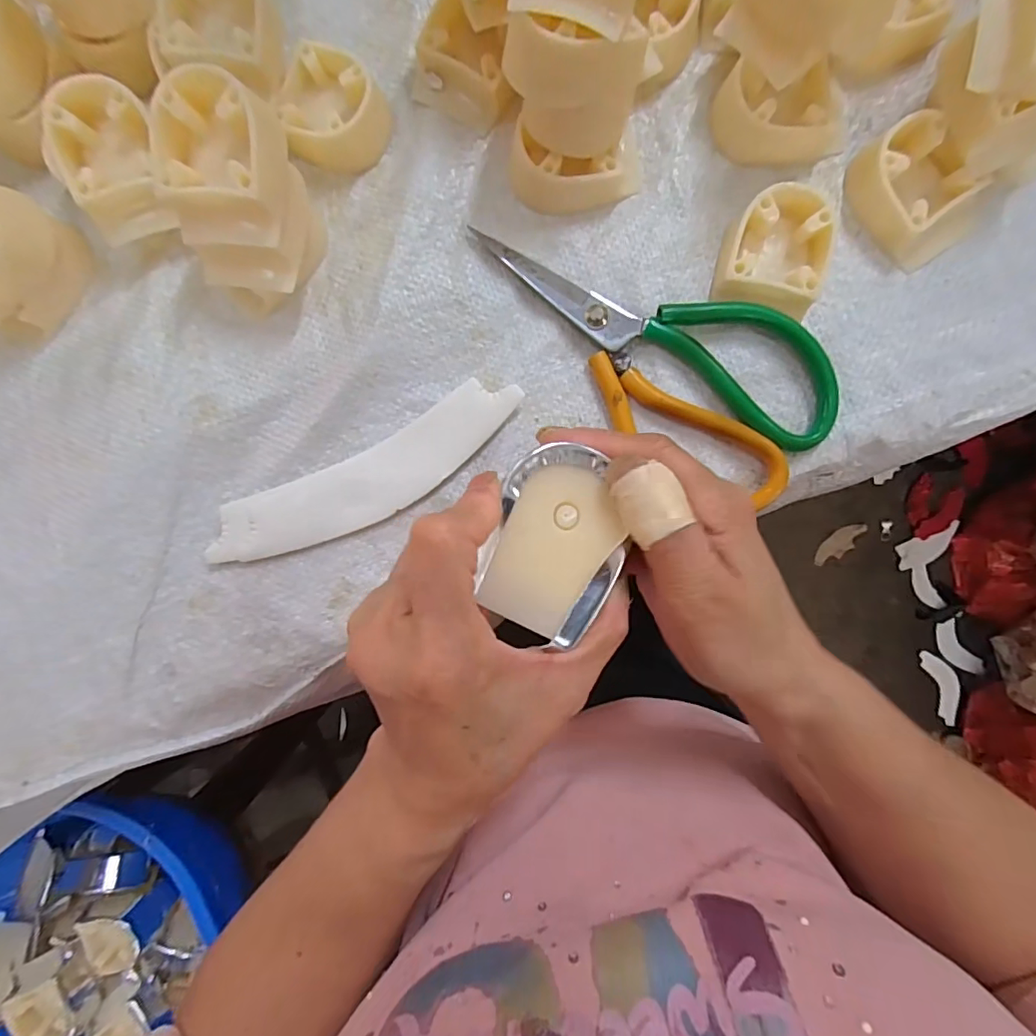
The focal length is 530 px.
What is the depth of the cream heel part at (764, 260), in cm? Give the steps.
Opposite edges: (792, 181), (762, 304)
Actual size: about 6.0 cm
Size in the image = sqrt((792 - 762)^2 + (304 - 181)^2) = 127 px
Depth = focal length * actual size / size in the image = 530 * 6.0 / 127 = 25.0 cm
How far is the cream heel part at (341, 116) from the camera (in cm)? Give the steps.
Opposite edges: (330, 46), (330, 173)
Actual size: about 6.3 cm
Size in the image = 173 - 46 = 127 px
Depth = focal length * actual size / size in the image = 530 * 6.3 / 127 = 26.3 cm
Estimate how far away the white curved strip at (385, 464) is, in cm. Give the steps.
Opposite edges: (205, 560), (523, 398)
Actual size: about 17.7 cm
Size in the image = sqrt((523 - 205)^2 + (560 - 398)^2) = 357 px
Depth = focal length * actual size / size in the image = 530 * 17.7 / 357 = 26.3 cm
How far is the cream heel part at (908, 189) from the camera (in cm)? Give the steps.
Opposite edges: (886, 254), (990, 177)
Actual size: about 6.1 cm
Size in the image = sqrt((990 - 886)^2 + (254 - 177)^2) = 129 px
Depth = focal length * actual size / size in the image = 530 * 6.1 / 129 = 25.1 cm
